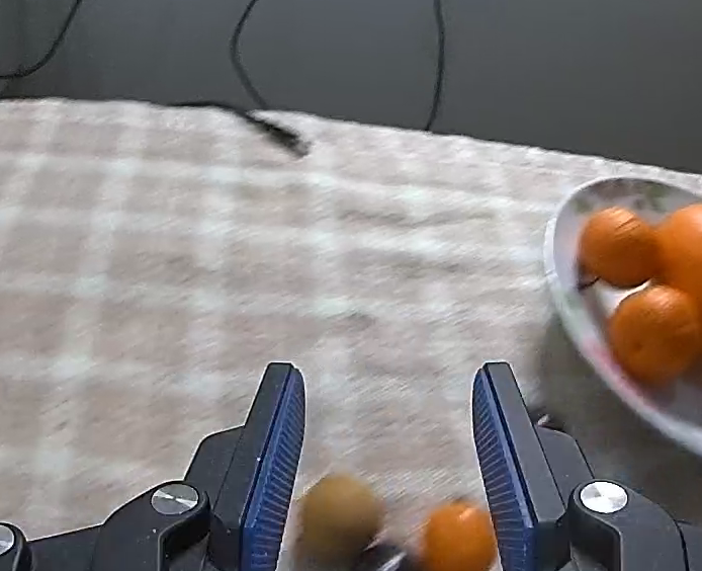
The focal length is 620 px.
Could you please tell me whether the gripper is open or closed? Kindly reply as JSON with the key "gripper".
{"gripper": "open"}
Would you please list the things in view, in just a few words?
Gripper jaws, orange fruits, brownish round fruit, dish, checked cloth, black cables
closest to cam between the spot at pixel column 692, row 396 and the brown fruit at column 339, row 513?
brown fruit at column 339, row 513
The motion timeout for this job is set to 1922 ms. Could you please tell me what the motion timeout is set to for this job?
The motion timeout is set to 1922 ms.
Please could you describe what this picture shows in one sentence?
A gripper with two dark jaws reaches over a beige and white checked cloth, with a brownish round item and an orange one near the jaws, a dish of orange fruits to the right, and black cables at the back.
